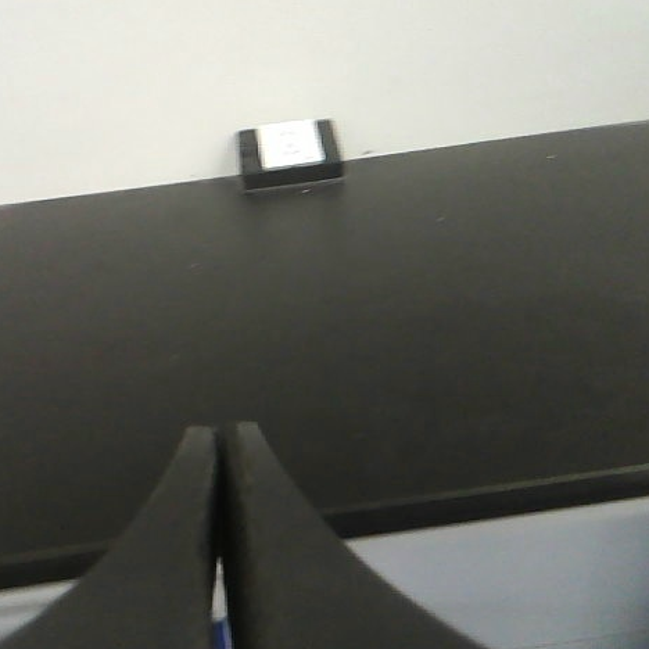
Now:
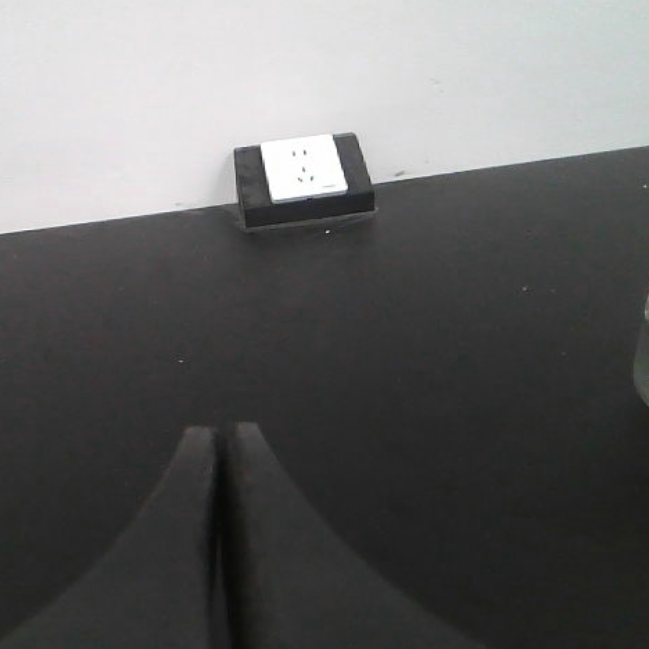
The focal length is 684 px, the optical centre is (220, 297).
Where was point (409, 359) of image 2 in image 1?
[354, 258]
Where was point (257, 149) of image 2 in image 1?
[253, 130]
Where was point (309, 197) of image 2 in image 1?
[294, 166]
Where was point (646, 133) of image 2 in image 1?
[565, 120]
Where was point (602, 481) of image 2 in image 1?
[462, 309]
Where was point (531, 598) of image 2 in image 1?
[403, 356]
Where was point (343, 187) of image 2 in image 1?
[321, 158]
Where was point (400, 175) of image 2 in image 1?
[367, 153]
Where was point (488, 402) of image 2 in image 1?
[402, 277]
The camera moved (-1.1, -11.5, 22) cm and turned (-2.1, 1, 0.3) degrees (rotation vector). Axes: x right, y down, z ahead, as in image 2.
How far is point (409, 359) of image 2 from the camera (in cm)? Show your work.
Same point in image 1: (354, 258)
Lens distortion: small
Without the rotation = (354, 258) rotated by (2.1, -1, -0.3) degrees = (342, 232)
Shift in y = 232 - 359 = -127 px
Pixels from centre = 232 - 297 = -65 px
Depth = (focal length × move down - pixels from centre × move ahead) / shift = (684 × (-11.5) - (-65) × 22) / (-127) = (-7866 - (-1430)) / (-127) = -6436 / (-127) = 50.7 cm
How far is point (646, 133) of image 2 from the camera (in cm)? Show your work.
Same point in image 1: (565, 120)
Lens distortion: small
Without the rotation = (565, 120) rotated by (2.1, -1, -0.3) degrees = (553, 93)
Shift in x = 553 - 646 = -93 px
Pixels from centre = 553 - 220 = 333 px
Depth = (focal length × move right - pixels from centre × move ahead) / shift = (684 × (-1.1) - 333 × 22) / (-93) = (-752.4 - 7326) / (-93) = -8078.4 / (-93) = 86.9 cm
